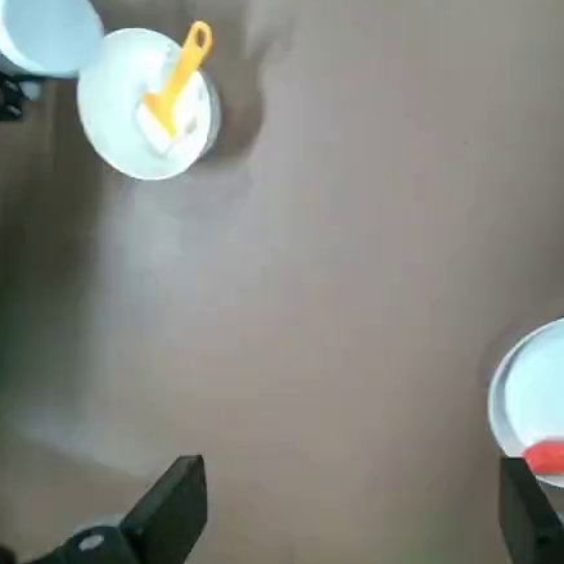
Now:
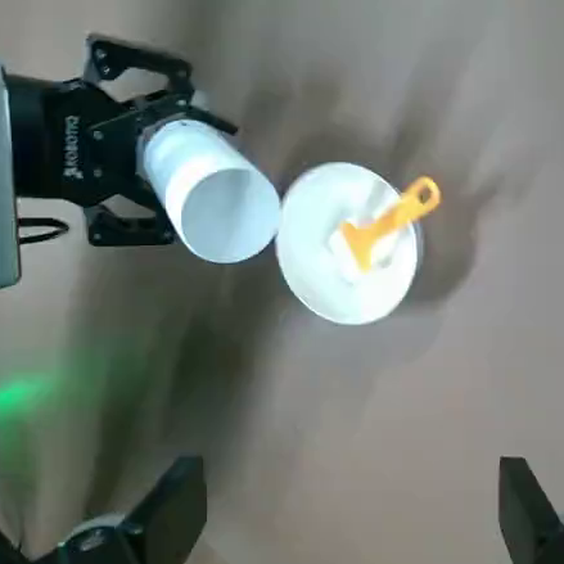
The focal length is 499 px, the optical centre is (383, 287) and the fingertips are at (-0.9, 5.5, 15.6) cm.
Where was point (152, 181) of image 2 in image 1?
out of view
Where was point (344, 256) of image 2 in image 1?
[153, 129]
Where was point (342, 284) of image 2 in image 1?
[155, 157]
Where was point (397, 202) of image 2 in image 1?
[181, 53]
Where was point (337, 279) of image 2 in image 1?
[150, 153]
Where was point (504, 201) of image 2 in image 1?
[278, 48]
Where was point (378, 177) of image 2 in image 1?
[164, 39]
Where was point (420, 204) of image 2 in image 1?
[199, 48]
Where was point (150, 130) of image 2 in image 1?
out of view
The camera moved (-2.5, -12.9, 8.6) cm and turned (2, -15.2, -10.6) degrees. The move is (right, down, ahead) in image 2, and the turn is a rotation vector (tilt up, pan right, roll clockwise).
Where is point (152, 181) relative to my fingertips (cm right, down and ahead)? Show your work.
In image 1: out of view, so can't triangulate
Estimated depth ~ 30.1 cm
Right of the camera = (x - centre x) * depth / focal length = (152 - 383) * 30.1 / 499 = -13.9 cm
Down from the camera = (y - centre y) * depth / focal length = (181 - 287) * 30.1 / 499 = -6.4 cm
Offset = (right, down, depth) - fingertips = (-13.9, -6.4, 30.1) - (-0.9, 5.5, 15.6) = (-13.0, -11.9, 14.5) cm
Between the fingers? no
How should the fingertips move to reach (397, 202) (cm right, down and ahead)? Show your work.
In image 1: (181, 53)
Lens distortion: small
With the camera's turn undone = (181, 53) rotated by (-2, 15.2, 10.6) degrees = (365, 67)
Disparity in y = 67 - 202 = -135 px
Pixels from centre = 67 - 287 = -220 px
Depth = (focal length * move down - pixels from centre * move ahead) / disparity = (499 * (-12.9) - (-220) * 8.6) / (-135) = (-6437.1 - (-1892)) / (-135) = -4545.1 / (-135) = 33.7 cm
Right of the camera = (x - centre x) * depth / focal length = (397 - 383) * 33.7 / 499 = 0.9 cm
Down from the camera = (y - centre y) * depth / focal length = (202 - 287) * 33.7 / 499 = -5.7 cm
Offset = (right, down, depth) - fingertips = (0.9, -5.7, 33.7) - (-0.9, 5.5, 15.6) = (1.8, -11.2, 18.1) cm
Between the fingers? no
